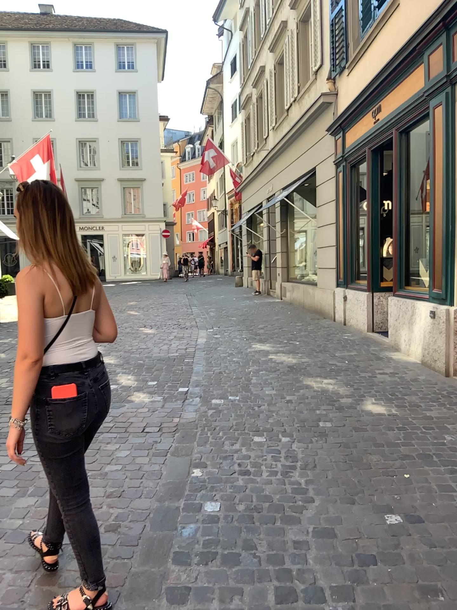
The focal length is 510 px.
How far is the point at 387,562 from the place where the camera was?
2.13 metres

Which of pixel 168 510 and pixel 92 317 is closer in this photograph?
pixel 92 317

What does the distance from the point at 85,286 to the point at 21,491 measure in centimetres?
162

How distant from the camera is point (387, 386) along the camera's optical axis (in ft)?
15.4

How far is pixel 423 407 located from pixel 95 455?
8.34 feet

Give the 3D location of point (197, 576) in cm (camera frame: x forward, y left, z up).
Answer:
(208, 13, -112)

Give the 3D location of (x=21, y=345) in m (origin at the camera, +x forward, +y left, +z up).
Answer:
(1.67, 0.68, -0.14)

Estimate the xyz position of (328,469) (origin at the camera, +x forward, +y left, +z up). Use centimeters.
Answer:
(304, -59, -99)

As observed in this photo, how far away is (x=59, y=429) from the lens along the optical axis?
5.61 ft

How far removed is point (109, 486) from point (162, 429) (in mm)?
941

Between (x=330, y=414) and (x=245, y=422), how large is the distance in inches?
27.2

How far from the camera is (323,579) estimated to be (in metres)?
2.05

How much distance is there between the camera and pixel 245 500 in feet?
8.80

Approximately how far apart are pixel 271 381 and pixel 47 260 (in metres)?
3.55

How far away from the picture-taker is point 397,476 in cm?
290

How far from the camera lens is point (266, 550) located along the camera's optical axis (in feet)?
7.36

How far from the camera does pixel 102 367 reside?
191 centimetres

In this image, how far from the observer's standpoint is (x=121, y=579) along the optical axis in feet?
6.81

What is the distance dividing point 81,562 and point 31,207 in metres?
1.27
